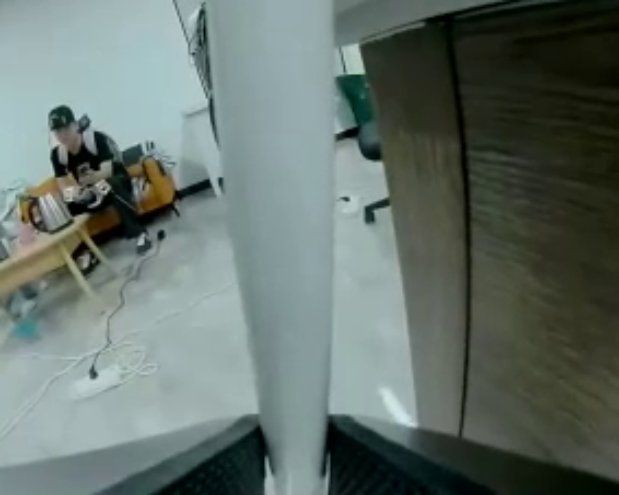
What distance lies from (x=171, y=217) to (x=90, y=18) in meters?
1.940

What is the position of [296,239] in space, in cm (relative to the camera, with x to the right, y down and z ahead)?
(-0.3, -0.2, 6.8)

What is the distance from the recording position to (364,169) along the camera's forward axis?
2445 millimetres

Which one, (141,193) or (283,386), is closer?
(283,386)

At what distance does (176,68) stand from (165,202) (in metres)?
1.237

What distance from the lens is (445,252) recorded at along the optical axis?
0.473ft

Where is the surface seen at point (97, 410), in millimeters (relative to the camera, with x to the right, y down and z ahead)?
(-732, 563, 953)

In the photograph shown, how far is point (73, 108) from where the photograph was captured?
7.979 feet

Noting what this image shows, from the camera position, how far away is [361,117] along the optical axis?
3228mm

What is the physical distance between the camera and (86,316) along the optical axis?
5.050 ft

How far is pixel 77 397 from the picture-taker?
1.020 meters

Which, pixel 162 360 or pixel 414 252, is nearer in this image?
pixel 414 252

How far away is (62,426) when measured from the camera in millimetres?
906

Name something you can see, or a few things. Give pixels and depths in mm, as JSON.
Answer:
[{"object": "broom", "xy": [270, 119], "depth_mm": 61}]

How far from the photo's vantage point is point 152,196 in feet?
8.394

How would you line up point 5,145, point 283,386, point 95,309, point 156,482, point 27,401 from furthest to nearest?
point 5,145
point 95,309
point 27,401
point 283,386
point 156,482

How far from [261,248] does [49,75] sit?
11.453 ft

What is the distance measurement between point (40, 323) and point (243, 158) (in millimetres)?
2263
